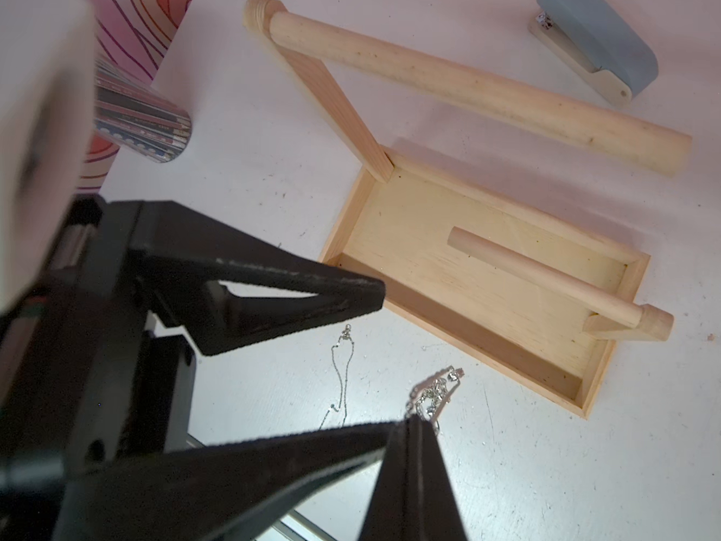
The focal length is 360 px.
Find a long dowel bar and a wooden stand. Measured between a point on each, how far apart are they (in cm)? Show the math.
Long dowel bar: at (597, 128), depth: about 16.4 cm
Wooden stand: at (535, 307), depth: about 38.4 cm
Difference in the image plane: about 12.4 cm
Depth difference = 38.4 - 16.4 = 22.0 cm
Straight-line distance = sqrt(difference in the image plane^2 + depth difference^2) = sqrt(12.4^2 + 22.0^2) = 25.3 cm
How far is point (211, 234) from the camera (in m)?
0.12
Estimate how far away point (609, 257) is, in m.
0.38
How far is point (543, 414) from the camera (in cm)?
36.5
